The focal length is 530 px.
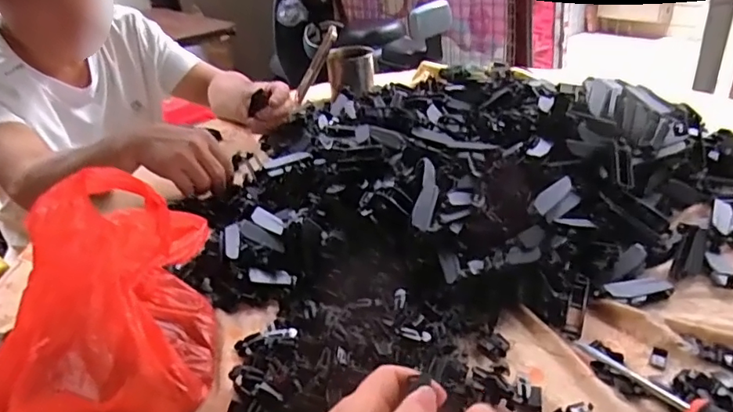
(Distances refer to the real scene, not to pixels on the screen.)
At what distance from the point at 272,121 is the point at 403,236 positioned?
0.358m

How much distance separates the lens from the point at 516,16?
7.167ft

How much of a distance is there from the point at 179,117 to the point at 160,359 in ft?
4.725

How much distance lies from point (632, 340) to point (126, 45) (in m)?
0.997

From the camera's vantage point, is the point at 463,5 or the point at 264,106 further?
the point at 463,5

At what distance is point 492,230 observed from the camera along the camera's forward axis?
0.523 m

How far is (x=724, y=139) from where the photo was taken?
616 mm

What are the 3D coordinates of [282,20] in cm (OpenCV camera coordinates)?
(-39.3, -86.4, 246.0)

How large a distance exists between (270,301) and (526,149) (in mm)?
318

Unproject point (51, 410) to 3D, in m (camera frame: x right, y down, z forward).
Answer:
(-0.224, 0.145, 0.374)

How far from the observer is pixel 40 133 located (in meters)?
0.893

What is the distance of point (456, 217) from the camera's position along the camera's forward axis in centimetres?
52.3

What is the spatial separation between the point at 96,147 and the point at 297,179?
1.022 ft

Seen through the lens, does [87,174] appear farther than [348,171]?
No

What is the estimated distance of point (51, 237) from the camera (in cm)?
38.2

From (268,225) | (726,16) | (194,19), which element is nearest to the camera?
(268,225)

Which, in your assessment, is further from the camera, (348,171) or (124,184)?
(348,171)

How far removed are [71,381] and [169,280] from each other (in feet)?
0.464

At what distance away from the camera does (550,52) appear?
90.97 inches

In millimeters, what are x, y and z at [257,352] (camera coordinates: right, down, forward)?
(-95, 127, 457)

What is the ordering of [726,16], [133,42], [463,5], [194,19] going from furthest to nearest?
1. [194,19]
2. [463,5]
3. [726,16]
4. [133,42]

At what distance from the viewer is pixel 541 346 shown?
459mm

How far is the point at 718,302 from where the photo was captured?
1.568 feet
